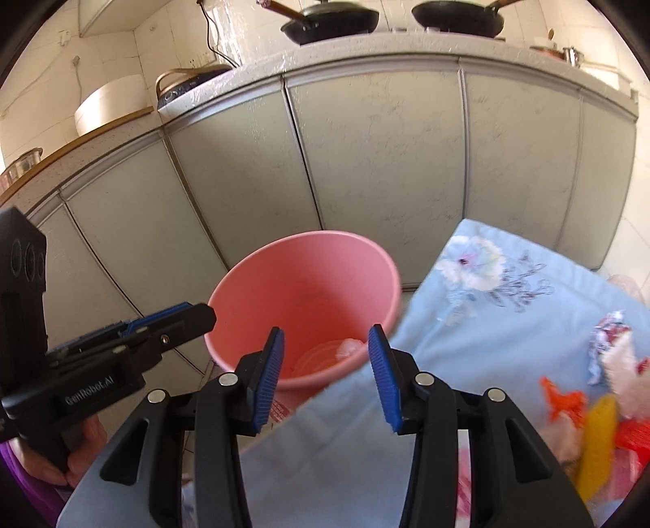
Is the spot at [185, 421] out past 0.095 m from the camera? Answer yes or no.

No.

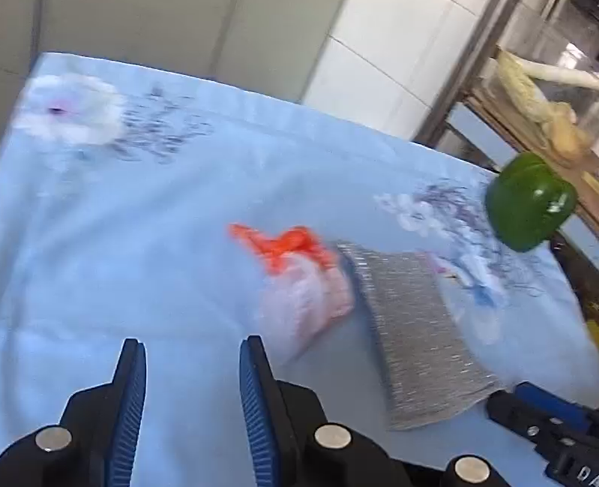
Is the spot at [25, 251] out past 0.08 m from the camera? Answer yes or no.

Yes.

